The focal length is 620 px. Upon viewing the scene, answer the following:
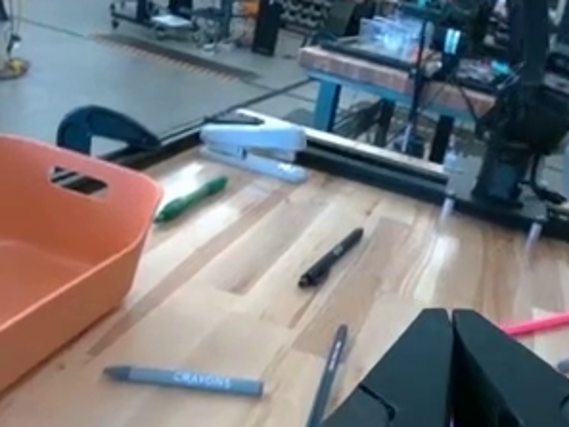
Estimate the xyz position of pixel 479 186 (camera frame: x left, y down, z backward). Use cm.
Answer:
(-23.8, -3.3, -73.1)

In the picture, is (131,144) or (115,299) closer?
(115,299)

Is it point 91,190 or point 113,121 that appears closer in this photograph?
point 91,190

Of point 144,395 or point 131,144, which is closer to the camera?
point 144,395

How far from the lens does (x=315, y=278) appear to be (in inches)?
19.93

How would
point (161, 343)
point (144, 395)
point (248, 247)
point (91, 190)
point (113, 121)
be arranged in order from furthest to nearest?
point (113, 121) > point (248, 247) > point (91, 190) > point (161, 343) > point (144, 395)

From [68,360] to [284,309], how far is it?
151 millimetres

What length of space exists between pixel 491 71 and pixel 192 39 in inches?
156.19

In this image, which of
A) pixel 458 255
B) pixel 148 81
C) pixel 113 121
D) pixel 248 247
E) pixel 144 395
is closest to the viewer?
pixel 144 395

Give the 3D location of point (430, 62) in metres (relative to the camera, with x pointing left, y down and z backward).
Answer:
(-0.445, -0.462, -1.857)

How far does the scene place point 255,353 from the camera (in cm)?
40.8

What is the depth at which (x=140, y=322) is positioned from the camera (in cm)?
42.2

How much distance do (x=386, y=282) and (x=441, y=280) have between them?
5.6 cm

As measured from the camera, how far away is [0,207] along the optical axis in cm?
47.2

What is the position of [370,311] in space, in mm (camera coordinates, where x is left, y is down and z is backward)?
(-68, 76, -479)

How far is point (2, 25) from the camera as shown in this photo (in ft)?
14.030

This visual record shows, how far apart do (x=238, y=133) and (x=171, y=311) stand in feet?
1.121

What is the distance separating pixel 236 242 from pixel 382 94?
132.5 centimetres

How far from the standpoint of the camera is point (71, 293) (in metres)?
0.358

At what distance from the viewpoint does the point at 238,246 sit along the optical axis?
0.551m

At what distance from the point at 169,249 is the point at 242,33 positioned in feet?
17.002

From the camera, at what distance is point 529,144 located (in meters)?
0.691

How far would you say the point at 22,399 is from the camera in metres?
0.342
